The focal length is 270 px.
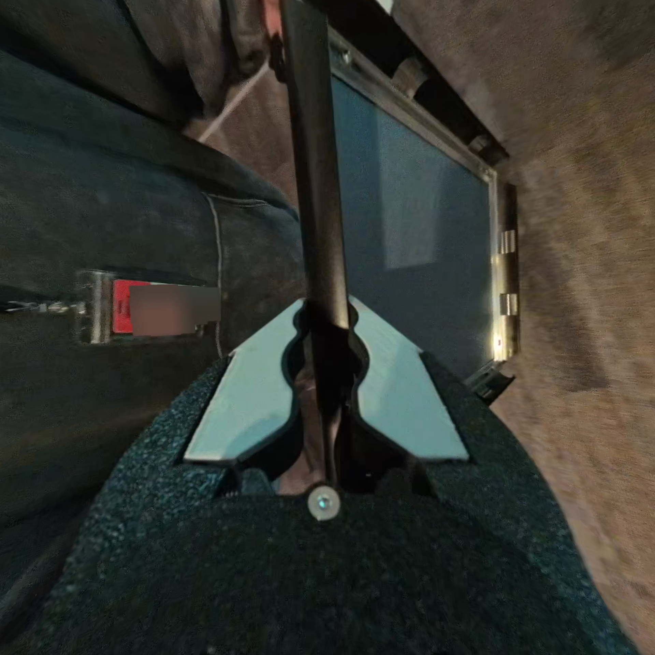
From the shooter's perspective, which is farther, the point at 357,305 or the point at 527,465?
the point at 357,305

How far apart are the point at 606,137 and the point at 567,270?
43.9 centimetres

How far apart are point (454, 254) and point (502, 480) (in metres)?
0.355

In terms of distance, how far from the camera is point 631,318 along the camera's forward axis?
95.9cm

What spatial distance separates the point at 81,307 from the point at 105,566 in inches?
8.18

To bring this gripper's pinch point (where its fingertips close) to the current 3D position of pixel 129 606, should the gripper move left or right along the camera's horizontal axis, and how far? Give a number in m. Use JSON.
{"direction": "left", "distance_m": 0.028}

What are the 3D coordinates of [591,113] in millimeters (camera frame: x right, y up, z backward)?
(895, 727, -932)

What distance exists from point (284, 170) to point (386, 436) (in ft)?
5.589

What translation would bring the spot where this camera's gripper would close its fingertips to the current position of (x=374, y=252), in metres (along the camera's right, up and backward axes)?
(0.029, 0.030, -0.013)

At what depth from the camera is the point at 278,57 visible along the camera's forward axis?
17.2cm

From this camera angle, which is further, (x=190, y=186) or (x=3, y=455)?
(x=190, y=186)

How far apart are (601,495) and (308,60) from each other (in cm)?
163.2

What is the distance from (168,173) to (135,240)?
3.31 inches

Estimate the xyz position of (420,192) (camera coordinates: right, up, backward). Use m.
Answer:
(0.098, 0.143, -0.290)

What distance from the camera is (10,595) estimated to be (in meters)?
0.161

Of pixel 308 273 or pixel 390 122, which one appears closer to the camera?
pixel 308 273

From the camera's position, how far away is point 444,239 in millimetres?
330

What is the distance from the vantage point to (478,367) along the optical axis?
324 millimetres

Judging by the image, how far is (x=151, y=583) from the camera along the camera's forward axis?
42 millimetres

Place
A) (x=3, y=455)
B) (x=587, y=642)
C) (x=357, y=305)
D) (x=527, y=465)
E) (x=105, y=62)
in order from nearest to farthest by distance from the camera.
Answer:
1. (x=587, y=642)
2. (x=527, y=465)
3. (x=357, y=305)
4. (x=3, y=455)
5. (x=105, y=62)

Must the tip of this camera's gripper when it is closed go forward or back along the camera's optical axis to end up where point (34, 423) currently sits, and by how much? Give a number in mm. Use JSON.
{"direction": "forward", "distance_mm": 22}

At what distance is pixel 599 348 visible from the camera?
1.009 meters

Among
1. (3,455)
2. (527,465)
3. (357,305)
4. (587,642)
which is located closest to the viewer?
(587,642)

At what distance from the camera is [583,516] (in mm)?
1106

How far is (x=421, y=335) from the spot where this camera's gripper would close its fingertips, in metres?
0.142

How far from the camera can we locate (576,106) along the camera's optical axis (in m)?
0.947

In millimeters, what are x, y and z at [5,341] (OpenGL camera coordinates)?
(-194, -9, -165)
